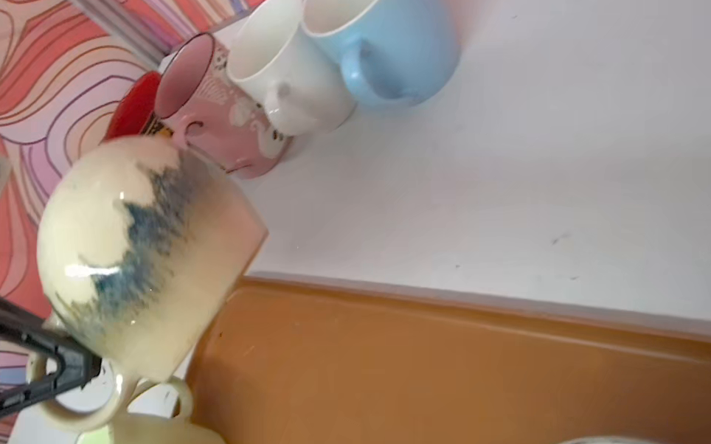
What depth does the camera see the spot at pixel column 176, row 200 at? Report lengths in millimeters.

Approx. 195 mm.

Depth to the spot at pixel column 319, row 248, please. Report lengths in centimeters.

Approx. 42.8 cm.

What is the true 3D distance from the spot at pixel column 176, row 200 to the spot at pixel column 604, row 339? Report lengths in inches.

Approx. 8.8 in.

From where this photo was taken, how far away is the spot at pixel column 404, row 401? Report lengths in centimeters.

Approx. 32.9 cm.

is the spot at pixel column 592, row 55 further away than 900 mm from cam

No.

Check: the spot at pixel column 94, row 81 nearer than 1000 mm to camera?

Yes.

